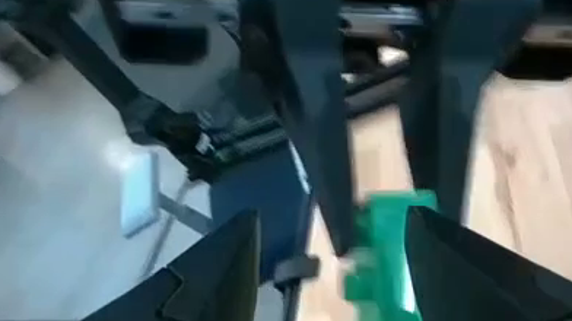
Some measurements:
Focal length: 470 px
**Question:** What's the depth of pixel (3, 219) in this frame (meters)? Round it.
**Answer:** approximately 4.0 m

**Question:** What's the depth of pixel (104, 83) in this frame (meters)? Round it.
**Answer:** approximately 0.7 m

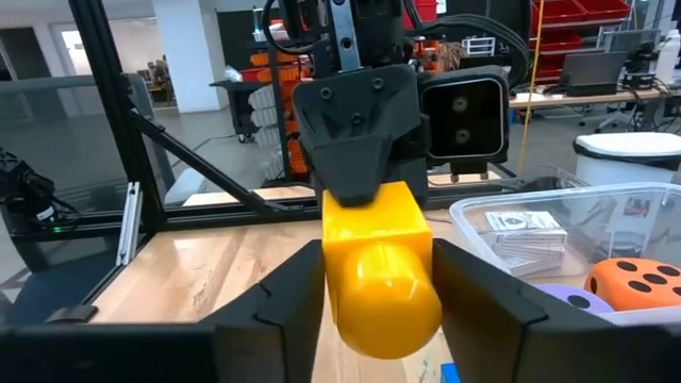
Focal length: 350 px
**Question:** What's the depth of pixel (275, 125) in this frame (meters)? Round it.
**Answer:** approximately 2.7 m

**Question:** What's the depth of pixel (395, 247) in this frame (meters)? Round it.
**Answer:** approximately 0.1 m

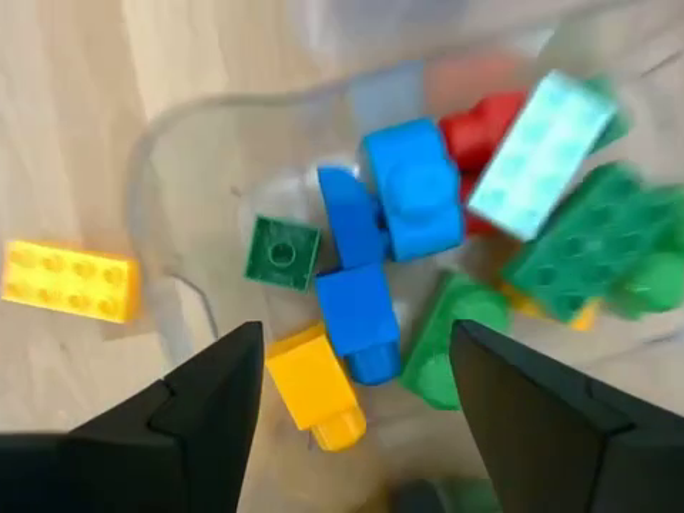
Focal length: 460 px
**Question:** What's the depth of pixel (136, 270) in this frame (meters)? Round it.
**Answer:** approximately 0.2 m

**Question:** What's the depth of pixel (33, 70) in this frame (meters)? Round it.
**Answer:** approximately 0.2 m

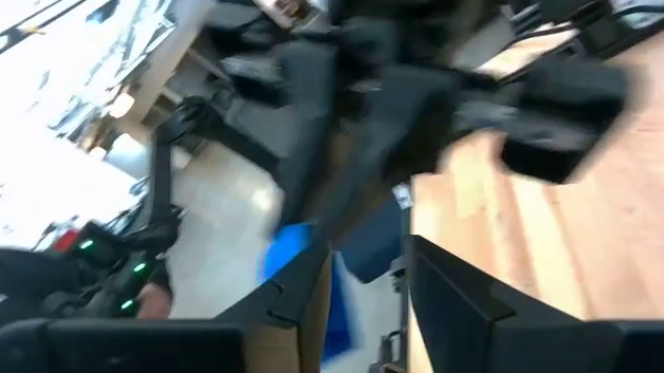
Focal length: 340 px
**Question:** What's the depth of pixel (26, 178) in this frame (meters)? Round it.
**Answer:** approximately 3.7 m

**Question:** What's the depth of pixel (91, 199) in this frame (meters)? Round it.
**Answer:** approximately 4.0 m

